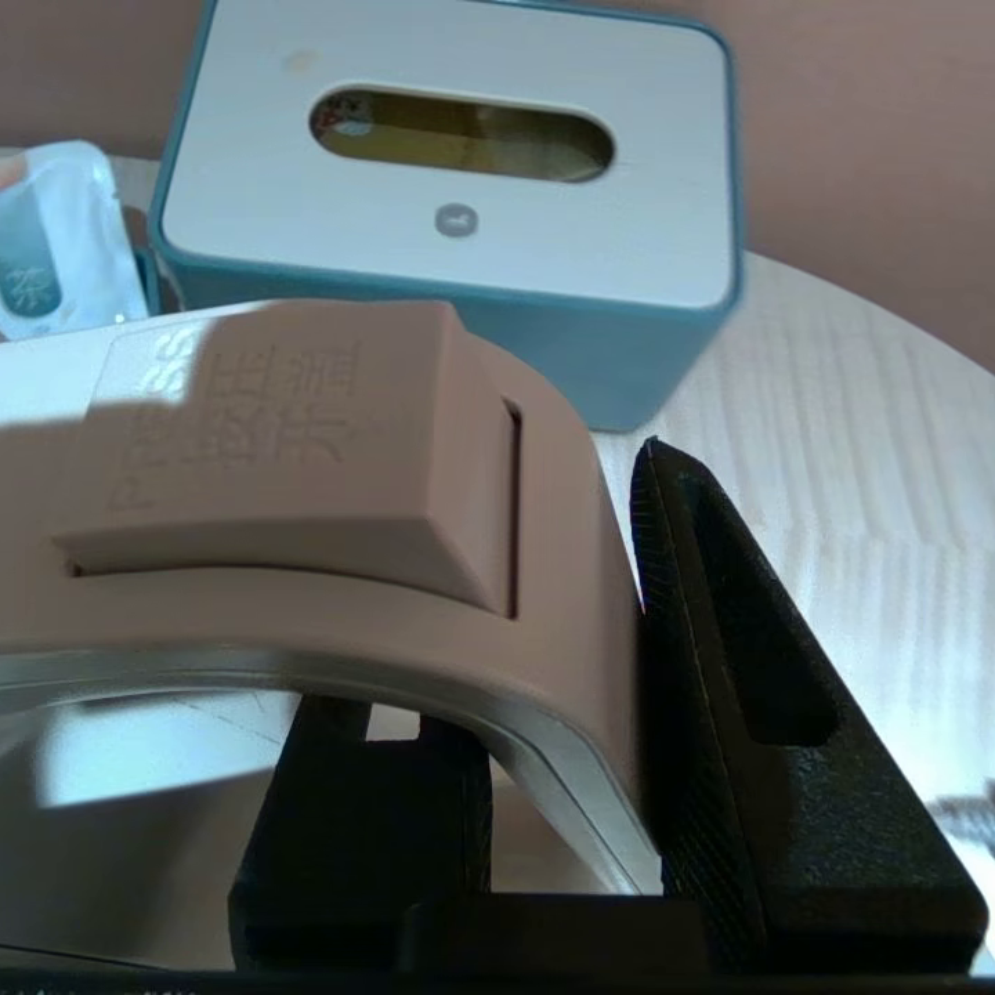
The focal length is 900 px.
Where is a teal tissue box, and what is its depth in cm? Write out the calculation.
Pixel: (449, 180)
Edges: (181, 97), (740, 252)
Size in the image = √((740 − 181)² + (252 − 97)²) = 580 px
Real size ≈ 16.9 cm
Distance = focal length × real size ÷ size in the image = 900 × 16.9 ÷ 580 = 26.2 cm
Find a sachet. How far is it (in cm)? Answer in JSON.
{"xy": [24, 249], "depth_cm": 28.7}
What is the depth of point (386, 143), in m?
0.271
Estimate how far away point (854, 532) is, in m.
0.327
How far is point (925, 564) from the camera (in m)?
0.326
